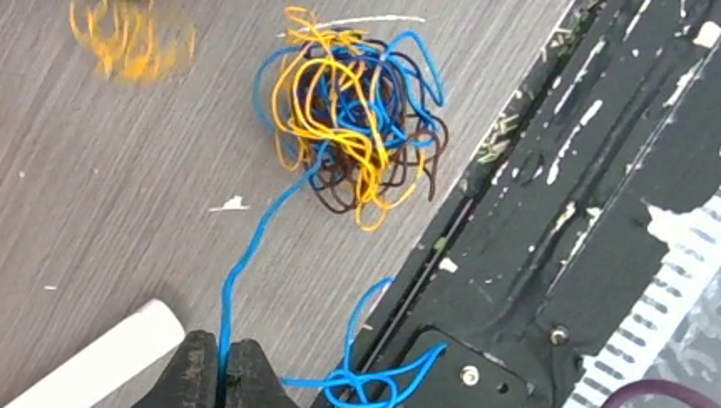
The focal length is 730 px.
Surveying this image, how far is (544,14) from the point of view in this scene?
418 millimetres

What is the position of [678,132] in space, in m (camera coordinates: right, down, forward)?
(0.165, -0.037, 0.422)

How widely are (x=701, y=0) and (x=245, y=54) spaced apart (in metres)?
0.241

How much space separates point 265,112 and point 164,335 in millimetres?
137

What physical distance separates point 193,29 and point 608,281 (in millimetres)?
269

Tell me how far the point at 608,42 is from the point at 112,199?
11.23 inches

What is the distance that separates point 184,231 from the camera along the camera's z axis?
16.18 inches

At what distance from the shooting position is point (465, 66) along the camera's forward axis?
1.366ft

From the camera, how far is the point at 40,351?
1.341ft

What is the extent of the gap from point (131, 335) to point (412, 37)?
0.227 m

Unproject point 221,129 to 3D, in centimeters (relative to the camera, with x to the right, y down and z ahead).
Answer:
(-8.0, -4.3, 40.9)

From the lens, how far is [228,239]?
1.354 feet

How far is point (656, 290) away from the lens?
42.6cm

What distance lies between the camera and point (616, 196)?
421 mm

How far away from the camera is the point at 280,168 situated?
1.353 ft

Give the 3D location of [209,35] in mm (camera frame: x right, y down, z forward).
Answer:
(-85, -95, 406)

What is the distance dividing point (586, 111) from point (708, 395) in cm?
17.1

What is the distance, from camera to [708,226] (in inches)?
16.74
